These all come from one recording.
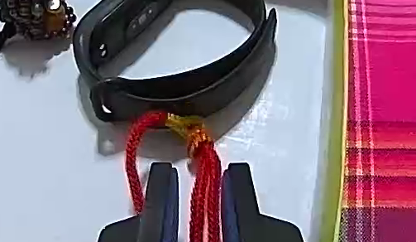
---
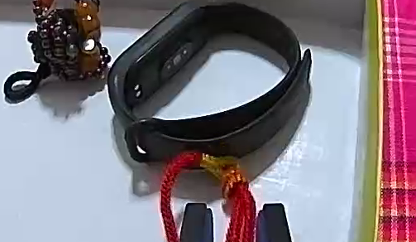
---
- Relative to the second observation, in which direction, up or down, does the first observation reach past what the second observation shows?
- down
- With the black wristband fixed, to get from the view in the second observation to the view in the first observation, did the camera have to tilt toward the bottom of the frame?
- yes
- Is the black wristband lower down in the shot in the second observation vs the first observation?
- yes
